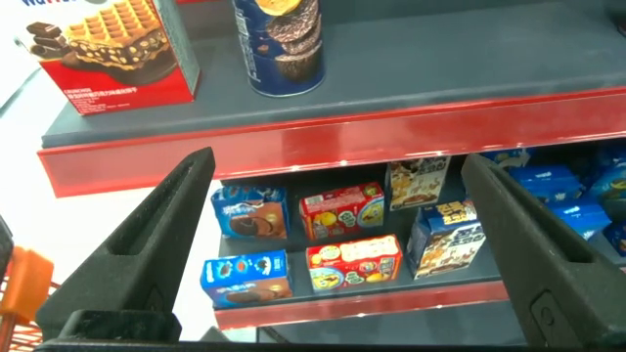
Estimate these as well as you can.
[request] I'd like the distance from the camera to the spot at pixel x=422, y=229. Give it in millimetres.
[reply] 422 mm.
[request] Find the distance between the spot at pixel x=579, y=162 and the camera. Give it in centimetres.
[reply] 51 cm.
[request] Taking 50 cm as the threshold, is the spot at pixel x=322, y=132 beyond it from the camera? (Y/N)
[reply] N.
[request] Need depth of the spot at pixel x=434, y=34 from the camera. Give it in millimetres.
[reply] 276 mm.
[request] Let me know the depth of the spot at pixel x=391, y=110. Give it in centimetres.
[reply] 22 cm.
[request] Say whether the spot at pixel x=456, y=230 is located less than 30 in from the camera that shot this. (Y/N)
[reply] Y.
